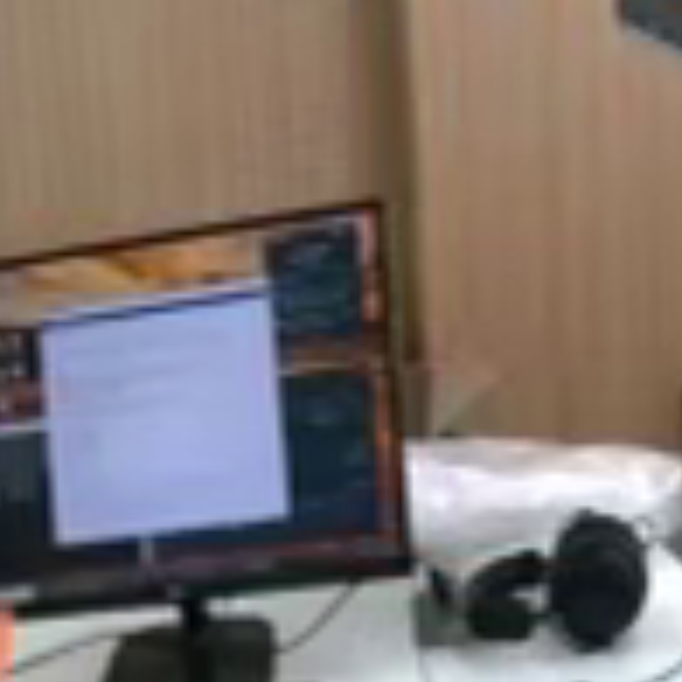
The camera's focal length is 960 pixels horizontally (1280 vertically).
Relative to the camera, point column 386, row 525 sits at a depth of four feet.
The z-distance from the camera to point column 615, row 212 is eight feet.
The distance between the lens and point column 205, row 142 is eight feet.
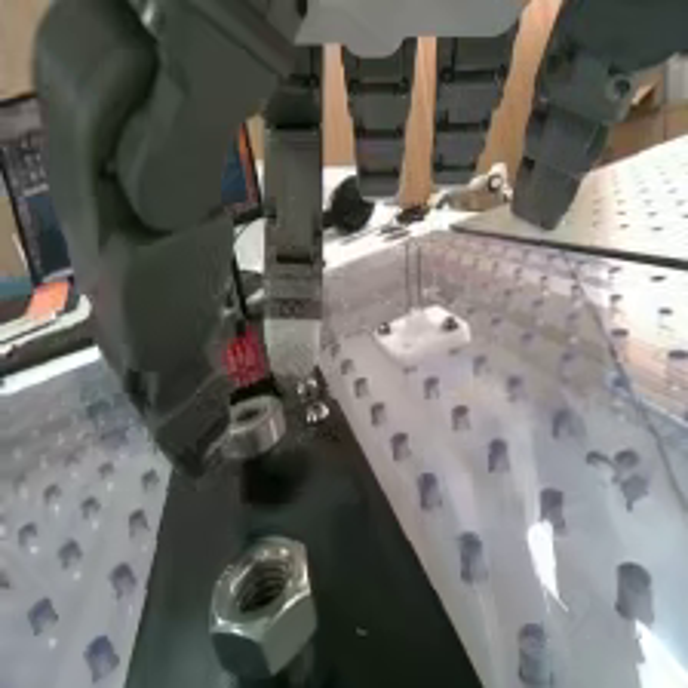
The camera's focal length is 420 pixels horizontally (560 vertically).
Relative to the camera, point column 84, row 388 sits at a depth of one foot.
